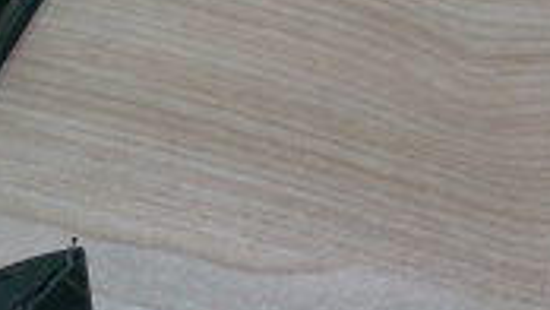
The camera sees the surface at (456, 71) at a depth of 125 millimeters.
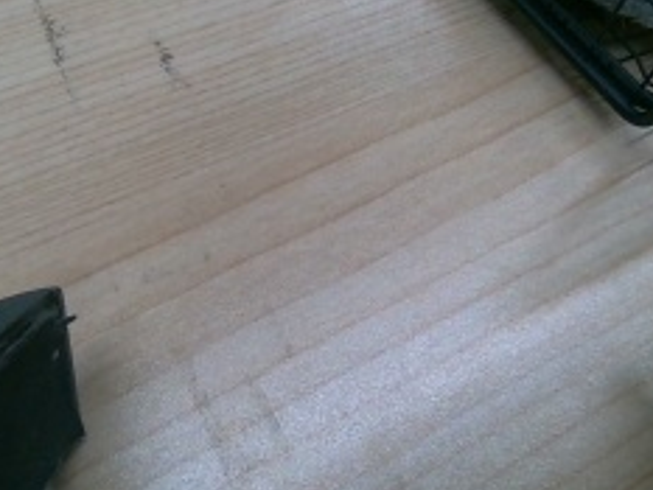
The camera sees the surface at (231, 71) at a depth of 133 millimeters.
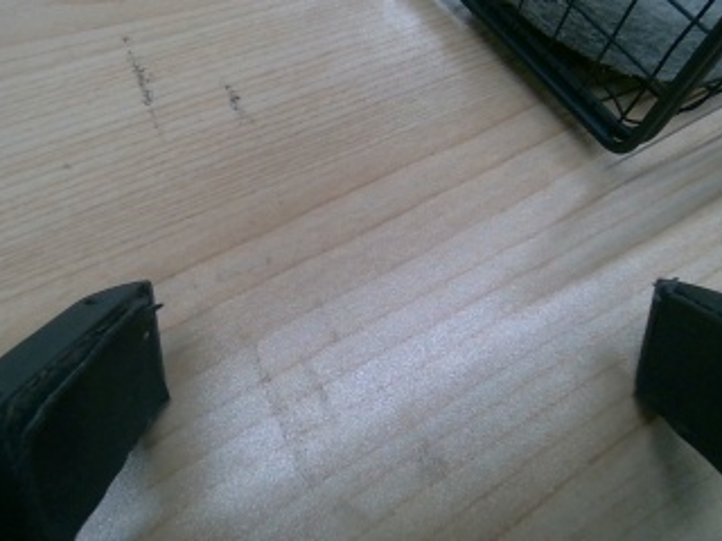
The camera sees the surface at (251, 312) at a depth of 105 millimeters.
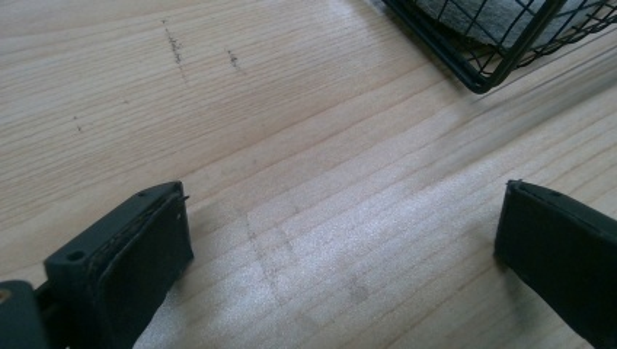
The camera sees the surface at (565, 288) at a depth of 68 millimeters.
